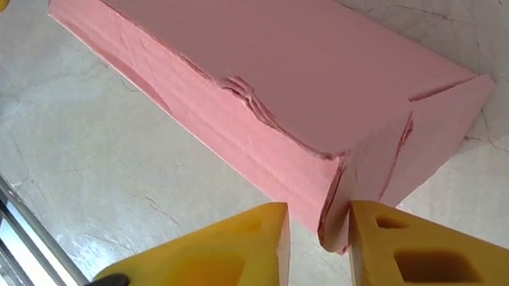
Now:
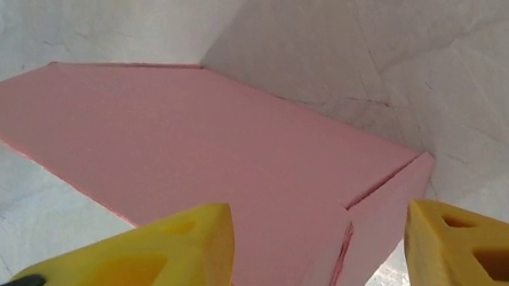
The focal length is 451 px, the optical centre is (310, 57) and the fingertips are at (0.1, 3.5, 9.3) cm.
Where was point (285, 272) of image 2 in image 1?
[342, 129]
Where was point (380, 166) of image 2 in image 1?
[437, 76]
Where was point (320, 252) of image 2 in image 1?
[381, 120]
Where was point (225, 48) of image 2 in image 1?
out of view
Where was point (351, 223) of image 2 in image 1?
[412, 114]
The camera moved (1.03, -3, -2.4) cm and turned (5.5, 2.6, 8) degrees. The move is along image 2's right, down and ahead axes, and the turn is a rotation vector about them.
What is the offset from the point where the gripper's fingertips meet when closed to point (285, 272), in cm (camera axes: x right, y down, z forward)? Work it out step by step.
Same point in image 1: (342, 129)
Lens distortion: small
Without the rotation = (342, 129) rotated by (-5.5, -2.6, -8) degrees = (335, 170)
Shift in y = 170 - 272 = -102 px
Pixels from centre = 170 - 57 = 113 px
Depth = (focal length × move down - pixels from centre × move ahead) / shift = (451 × (-3) - 113 × (-2.4)) / (-102) = (-1353 - (-271.2)) / (-102) = -1081.8 / (-102) = 10.6 cm
Right of the camera = (x - centre x) × depth / focal length = (285 - 310) × 10.6 / 451 = -0.6 cm
Down from the camera = (y - centre y) × depth / focal length = (272 - 57) × 10.6 / 451 = 5.1 cm
From the fingertips = (right, down, depth) - fingertips = (-0.6, 5.1, 10.6) - (0.1, 3.5, 9.3) = (-0.7, 1.6, 1.3) cm
Between the fingers? no
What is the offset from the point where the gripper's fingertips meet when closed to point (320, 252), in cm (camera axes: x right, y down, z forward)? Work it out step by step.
Same point in image 1: (381, 120)
Lens distortion: small
Without the rotation = (381, 120) rotated by (-5.5, -2.6, -8) degrees = (372, 155)
Shift in y = 155 - 252 = -97 px
Pixels from centre = 155 - 57 = 98 px
Depth = (focal length × move down - pixels from centre × move ahead) / shift = (451 × (-3) - 98 × (-2.4)) / (-97) = (-1353 - (-235.2)) / (-97) = -1117.8 / (-97) = 11.5 cm
Right of the camera = (x - centre x) × depth / focal length = (320 - 310) × 11.5 / 451 = 0.3 cm
Down from the camera = (y - centre y) × depth / focal length = (252 - 57) × 11.5 / 451 = 5.0 cm
From the fingertips = (right, down, depth) - fingertips = (0.3, 5.0, 11.5) - (0.1, 3.5, 9.3) = (0.2, 1.5, 2.2) cm
Between the fingers? no
